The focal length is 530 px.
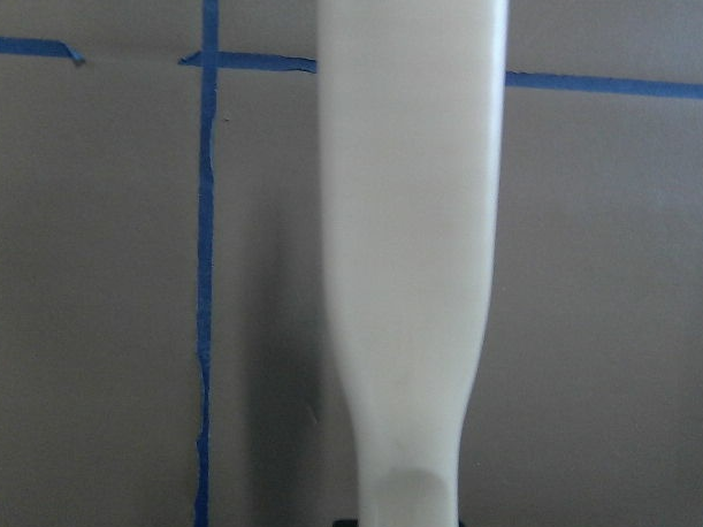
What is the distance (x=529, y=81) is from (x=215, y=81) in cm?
20.8

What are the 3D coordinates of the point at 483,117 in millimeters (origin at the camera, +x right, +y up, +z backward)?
(34, 37, -137)

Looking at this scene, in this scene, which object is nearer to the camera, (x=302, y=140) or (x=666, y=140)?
(x=302, y=140)

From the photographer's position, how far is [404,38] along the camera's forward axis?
13.1 cm

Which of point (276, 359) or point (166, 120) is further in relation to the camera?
point (276, 359)

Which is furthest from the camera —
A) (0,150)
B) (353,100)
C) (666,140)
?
(666,140)

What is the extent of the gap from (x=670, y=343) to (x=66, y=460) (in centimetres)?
44.3

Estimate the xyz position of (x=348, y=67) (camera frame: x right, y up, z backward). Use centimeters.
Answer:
(-0.1, 5.0, -13.5)

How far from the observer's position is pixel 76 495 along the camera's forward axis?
0.369 metres

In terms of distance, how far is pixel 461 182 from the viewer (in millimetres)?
134

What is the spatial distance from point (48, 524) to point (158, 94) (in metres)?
0.304

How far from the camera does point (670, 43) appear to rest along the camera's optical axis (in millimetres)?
366

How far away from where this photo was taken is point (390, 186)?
0.132m

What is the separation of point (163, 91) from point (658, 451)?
17.48 inches

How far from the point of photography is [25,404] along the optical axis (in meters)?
0.357

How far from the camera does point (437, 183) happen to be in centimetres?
13.2

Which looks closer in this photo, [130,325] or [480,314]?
[480,314]

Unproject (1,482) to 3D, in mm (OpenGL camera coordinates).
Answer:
(-239, -150, -362)

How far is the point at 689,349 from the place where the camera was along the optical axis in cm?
40.0

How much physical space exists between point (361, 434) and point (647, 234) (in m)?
0.329

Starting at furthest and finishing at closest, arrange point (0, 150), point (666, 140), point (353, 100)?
point (666, 140)
point (0, 150)
point (353, 100)

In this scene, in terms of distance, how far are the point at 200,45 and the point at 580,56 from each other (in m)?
0.252

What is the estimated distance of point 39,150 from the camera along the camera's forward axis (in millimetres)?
335
